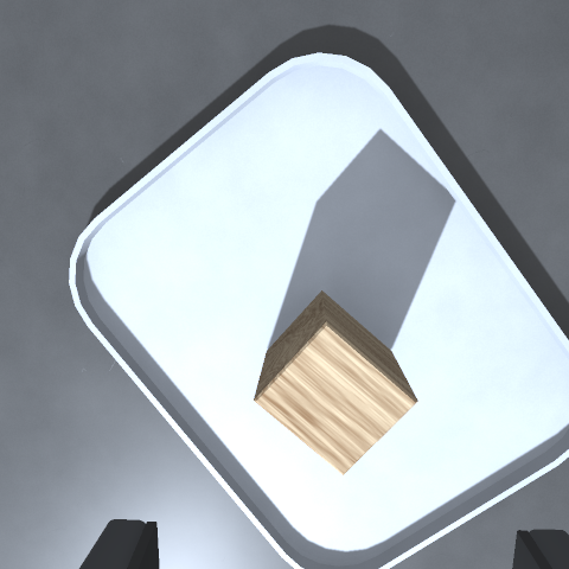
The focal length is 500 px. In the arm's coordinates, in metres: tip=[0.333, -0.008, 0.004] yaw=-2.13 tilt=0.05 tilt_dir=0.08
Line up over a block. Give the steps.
Block: at (333, 384)
Going straight down, the gripper lands at: (322, 395)
Offset right in the picture ≈ 0.004 m
Offset up in the picture ≈ 0.005 m
Picture right, in the arm's axes = (cos(yaw), sin(yaw)) = (cos(-2.13), sin(-2.13)) = (-0.531, -0.848)
Picture up, in the arm's axes = (-sin(yaw), cos(yaw)) = (0.848, -0.531)
Move = offset right * picture right + offset up * picture up = 0.004 * (-0.531, -0.848) + 0.005 * (0.848, -0.531) = (0.002, -0.006) m
Goal = tip + move = (0.333, -0.008) + (0.002, -0.006) = (0.335, -0.014) m
Distance to move = sqrt(0.002^2 + (-0.006)^2) = 0.006 m
Lined up before moving (within 0.02 m)? 0.006 < 0.02, so yes
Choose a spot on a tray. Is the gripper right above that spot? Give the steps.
Tray: at (379, 251)
Going straight down, the gripper lands at: (322, 395)
Offset right in the picture ≈ 0.031 m
Offset up in the picture ≈ 0.051 m
Picture right, in the arm's axes = (cos(yaw), sin(yaw)) = (cos(-2.13), sin(-2.13)) = (-0.531, -0.848)
Picture up, in the arm's axes = (-sin(yaw), cos(yaw)) = (0.848, -0.531)
Move = offset right * picture right + offset up * picture up = 0.031 * (-0.531, -0.848) + 0.051 * (0.848, -0.531) = (0.027, -0.053) m
Goal = tip + move = (0.333, -0.008) + (0.027, -0.053) = (0.360, -0.061) m
Distance to move = sqrt(0.027^2 + (-0.053)^2) = 0.059 m
Lined up (within 0.02 m)? 0.059 >= 0.02, so no
